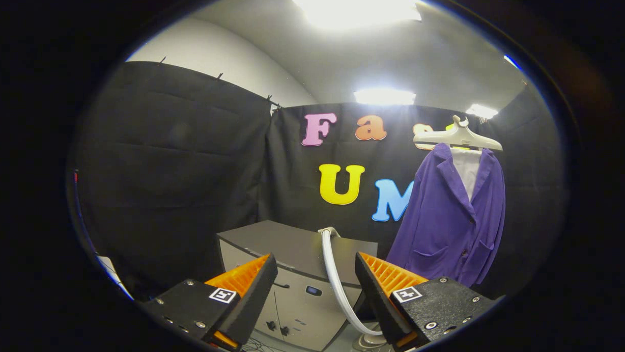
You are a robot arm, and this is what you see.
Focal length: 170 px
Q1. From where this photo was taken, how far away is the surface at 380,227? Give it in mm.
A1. 985mm

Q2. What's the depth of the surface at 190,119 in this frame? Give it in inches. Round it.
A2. 30in

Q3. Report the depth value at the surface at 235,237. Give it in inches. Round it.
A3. 21in

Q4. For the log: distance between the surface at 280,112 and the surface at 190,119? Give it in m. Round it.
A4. 0.81m

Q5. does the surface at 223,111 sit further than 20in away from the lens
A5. Yes

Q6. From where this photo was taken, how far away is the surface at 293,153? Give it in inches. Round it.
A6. 51in

